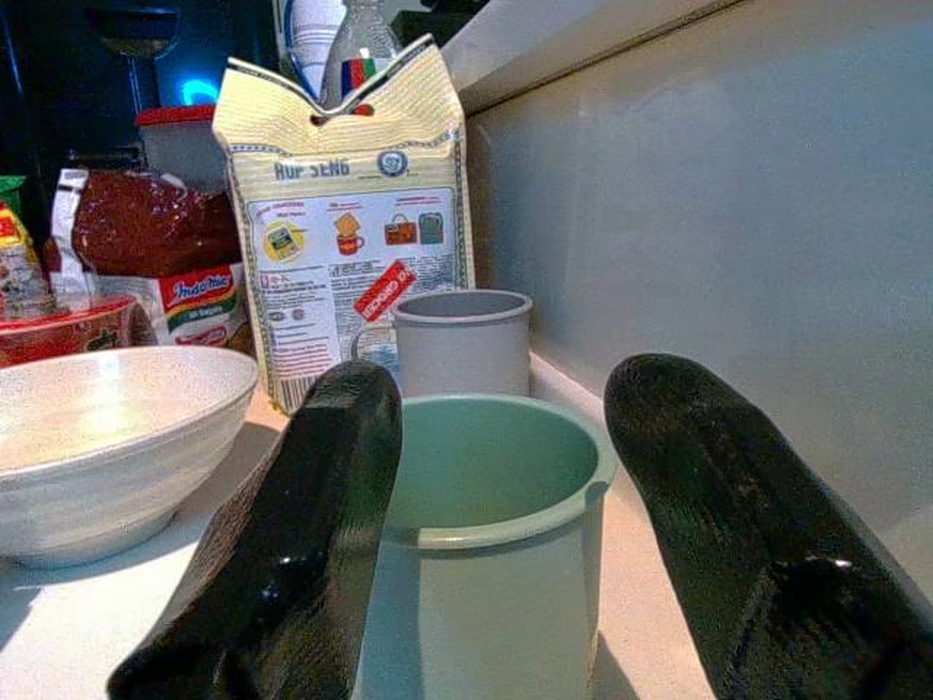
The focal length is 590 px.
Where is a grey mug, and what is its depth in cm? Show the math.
Pixel: (459, 341)
Edge pixels: (397, 344), (528, 342)
Span in the image = √((528 − 397)² + (344 − 342)²) = 131 px
True span ≈ 7.8 cm
Depth = focal length × true span / span in the image = 590 × 7.8 / 131 = 35.1 cm
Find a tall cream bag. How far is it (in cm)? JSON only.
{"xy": [350, 220], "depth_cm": 37.3}
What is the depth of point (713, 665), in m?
0.073
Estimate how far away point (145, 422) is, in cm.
31.9
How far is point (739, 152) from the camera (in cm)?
18.9
